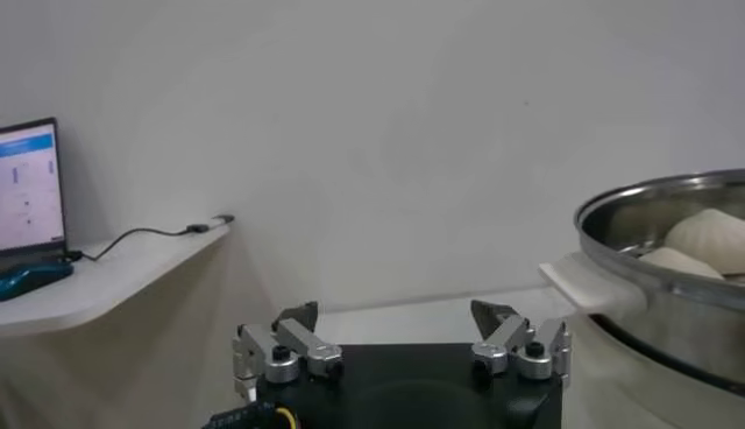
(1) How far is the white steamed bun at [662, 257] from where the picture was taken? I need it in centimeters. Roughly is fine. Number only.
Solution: 31
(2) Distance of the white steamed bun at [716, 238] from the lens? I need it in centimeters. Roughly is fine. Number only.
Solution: 36
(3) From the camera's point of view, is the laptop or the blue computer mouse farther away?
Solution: laptop
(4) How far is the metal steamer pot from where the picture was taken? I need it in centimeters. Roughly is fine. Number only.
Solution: 24
